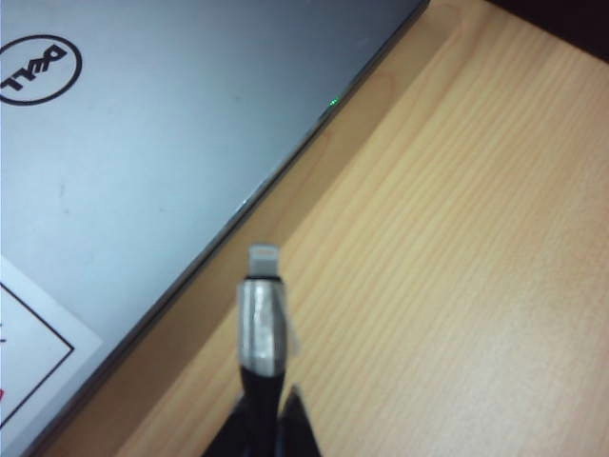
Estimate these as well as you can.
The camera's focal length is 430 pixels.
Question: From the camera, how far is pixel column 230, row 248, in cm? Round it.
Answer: The depth is 18 cm.

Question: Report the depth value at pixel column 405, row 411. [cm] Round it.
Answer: 16 cm from the camera.

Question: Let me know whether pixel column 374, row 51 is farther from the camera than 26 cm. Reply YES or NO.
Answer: NO

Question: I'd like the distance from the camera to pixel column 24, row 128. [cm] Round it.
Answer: 18 cm or so.

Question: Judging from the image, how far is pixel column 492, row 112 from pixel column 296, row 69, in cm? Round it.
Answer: Somewhere around 10 cm.

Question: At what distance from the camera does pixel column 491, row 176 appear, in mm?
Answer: I'd say 201 mm.

